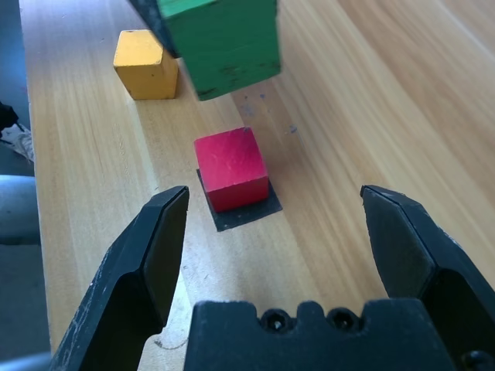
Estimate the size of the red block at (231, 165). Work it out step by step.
Physical size ≈ 5.4 cm
Edge pixels: (223, 132), (242, 205)
Size in pixels = √((242 − 223)² + (205 − 132)²) = 75 px
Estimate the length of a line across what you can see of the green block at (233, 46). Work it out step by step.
Physical size ≈ 4.3 cm
Edge pixels: (178, 50), (277, 43)
Size in pixels = √((277 − 178)² + (50 − 43)²) = 99 px
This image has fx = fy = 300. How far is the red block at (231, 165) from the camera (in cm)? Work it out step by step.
Depth = focal length × physical size ÷ size in pixels = 300 × 5.4 ÷ 75 = 21.6 cm
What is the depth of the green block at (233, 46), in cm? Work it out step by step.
Depth = focal length × physical size ÷ size in pixels = 300 × 4.3 ÷ 99 = 13.0 cm
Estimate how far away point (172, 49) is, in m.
0.128
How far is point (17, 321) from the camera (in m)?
0.906
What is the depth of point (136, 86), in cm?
26.6
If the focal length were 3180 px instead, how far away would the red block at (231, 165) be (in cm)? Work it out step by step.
Depth = focal length × physical size ÷ size in pixels = 3180 × 5.4 ÷ 75 = 229.0 cm
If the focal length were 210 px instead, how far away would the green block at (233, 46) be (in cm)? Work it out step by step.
Depth = focal length × physical size ÷ size in pixels = 210 × 4.3 ÷ 99 = 9.1 cm
